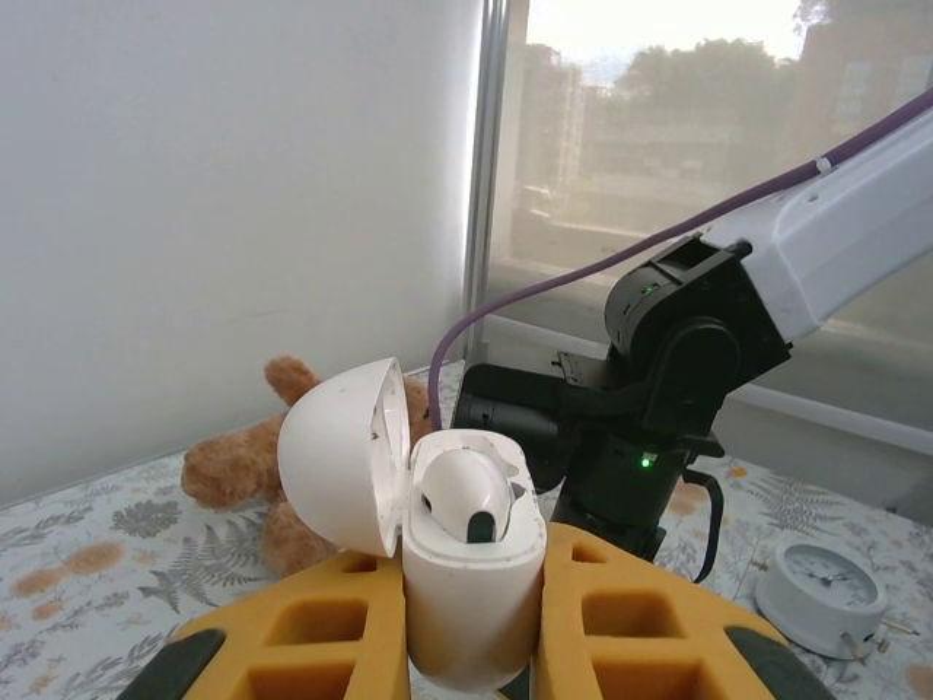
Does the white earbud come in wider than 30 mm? no
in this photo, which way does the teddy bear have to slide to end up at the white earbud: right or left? right
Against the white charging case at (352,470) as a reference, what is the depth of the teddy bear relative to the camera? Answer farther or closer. farther
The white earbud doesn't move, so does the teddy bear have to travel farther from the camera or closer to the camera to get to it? closer
